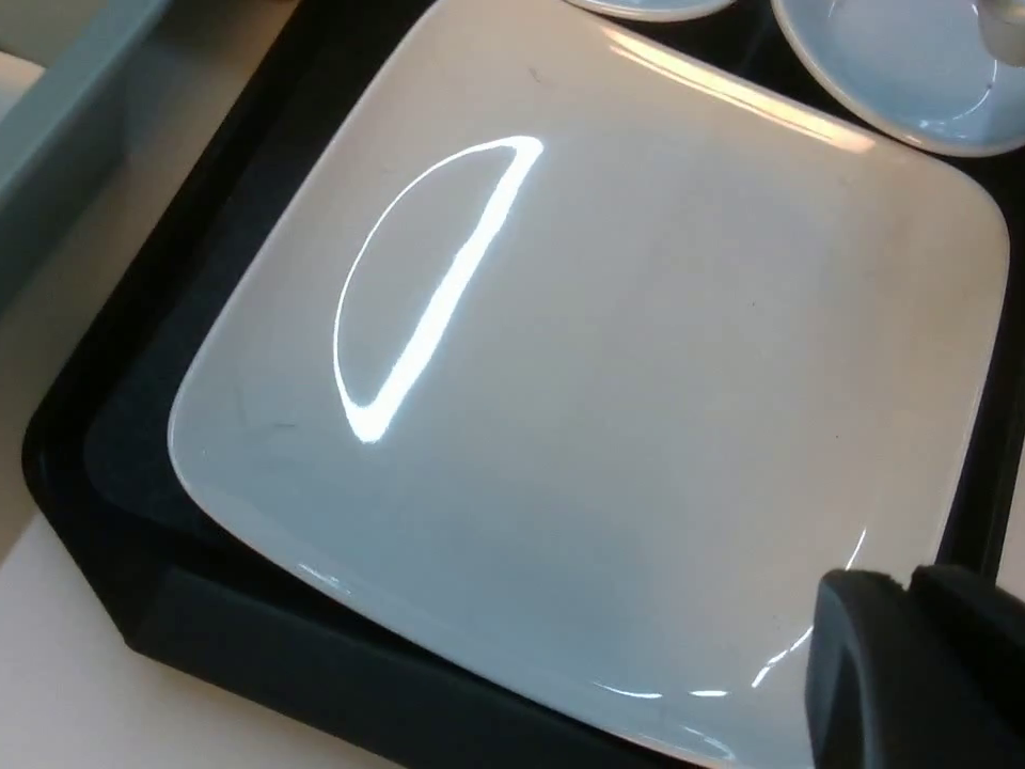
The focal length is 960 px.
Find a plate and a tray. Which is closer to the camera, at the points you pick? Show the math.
Plate: at (576, 402), depth ≈ 32.4 cm
Tray: at (210, 610), depth ≈ 27.5 cm
Compare the depths: 27.5 < 32.4
Closer to the camera: tray
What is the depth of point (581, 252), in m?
0.344
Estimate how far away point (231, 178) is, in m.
0.346
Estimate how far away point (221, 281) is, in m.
0.332
